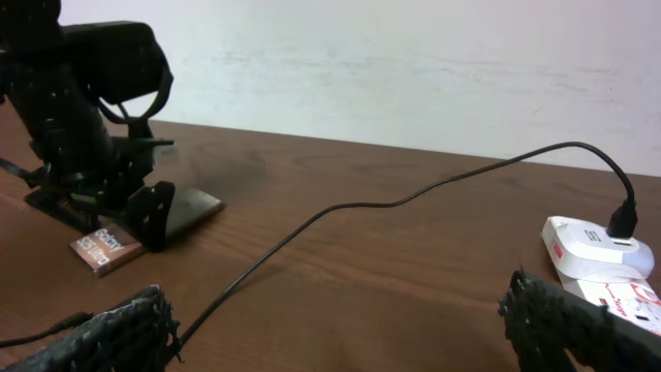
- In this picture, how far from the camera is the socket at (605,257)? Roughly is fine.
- 0.28 m
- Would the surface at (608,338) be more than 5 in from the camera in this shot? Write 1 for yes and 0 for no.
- 0
